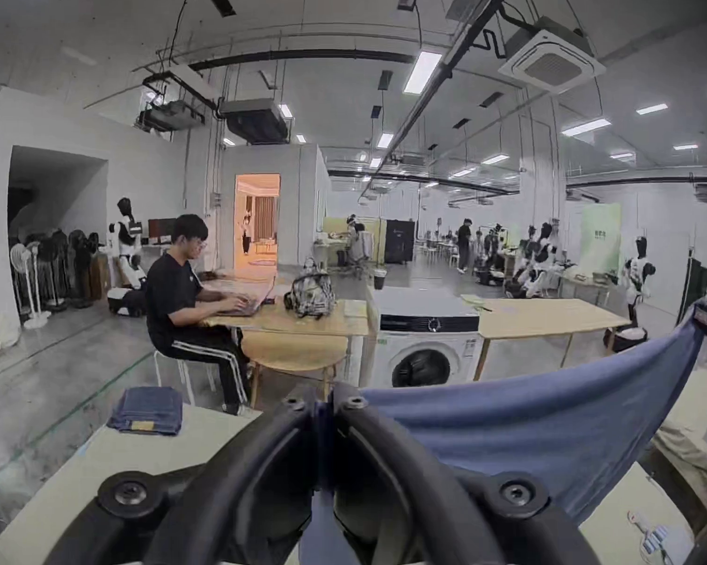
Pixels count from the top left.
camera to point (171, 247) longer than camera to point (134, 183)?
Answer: no
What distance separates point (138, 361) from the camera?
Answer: 1.76 m
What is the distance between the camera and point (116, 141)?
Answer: 2.88 m
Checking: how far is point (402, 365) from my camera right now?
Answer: 1.44 m
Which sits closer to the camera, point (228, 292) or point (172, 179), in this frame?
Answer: point (228, 292)
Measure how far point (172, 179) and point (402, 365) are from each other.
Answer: 5.98 m
